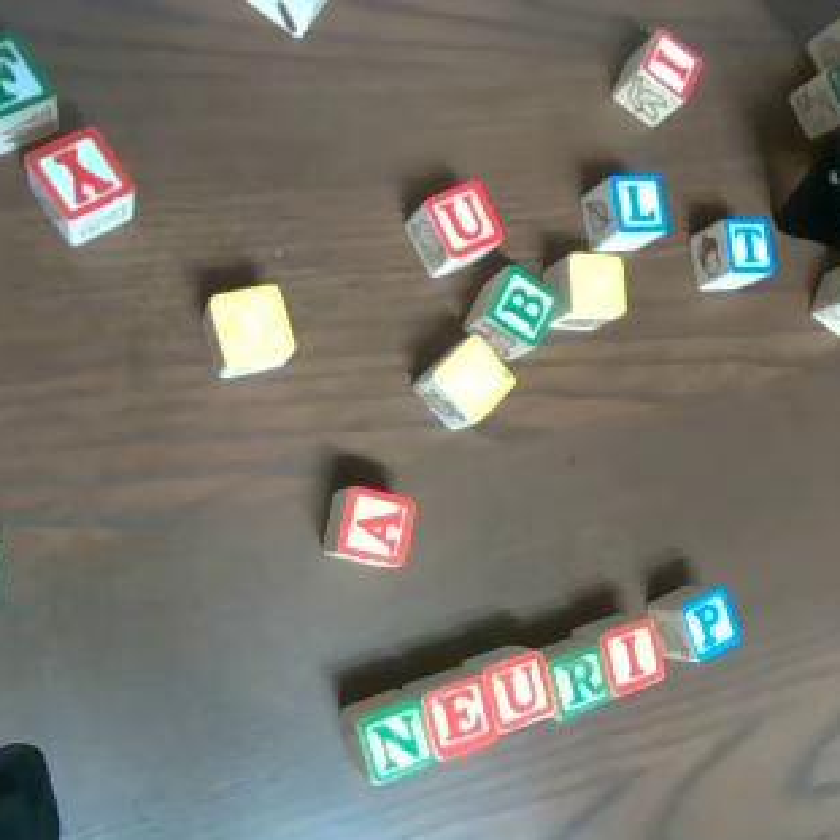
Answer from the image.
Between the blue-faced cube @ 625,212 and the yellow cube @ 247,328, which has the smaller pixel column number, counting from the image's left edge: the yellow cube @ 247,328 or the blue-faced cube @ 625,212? the yellow cube
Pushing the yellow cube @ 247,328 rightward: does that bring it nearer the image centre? yes
